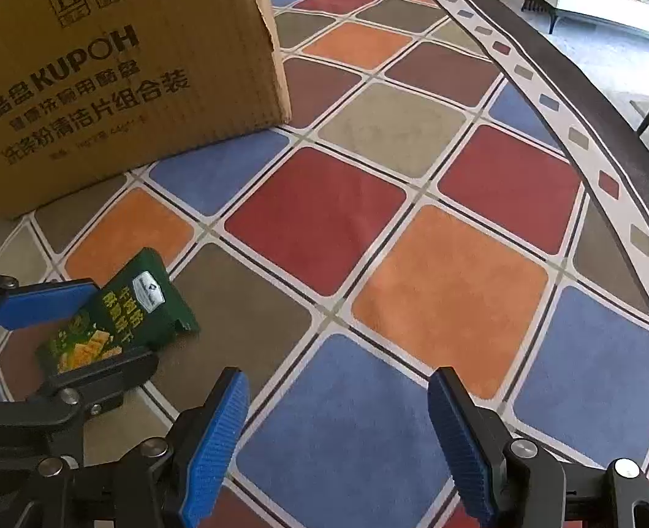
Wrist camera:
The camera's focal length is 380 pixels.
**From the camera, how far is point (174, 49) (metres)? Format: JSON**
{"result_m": 0.150}

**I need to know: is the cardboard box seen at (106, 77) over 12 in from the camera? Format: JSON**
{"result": false}

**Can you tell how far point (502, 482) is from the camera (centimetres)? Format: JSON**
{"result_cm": 6.4}

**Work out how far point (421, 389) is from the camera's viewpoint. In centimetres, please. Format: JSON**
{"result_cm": 13.2}

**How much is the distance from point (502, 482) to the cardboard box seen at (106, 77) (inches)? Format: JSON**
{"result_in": 8.7}

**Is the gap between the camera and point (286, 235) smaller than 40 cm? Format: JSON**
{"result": true}

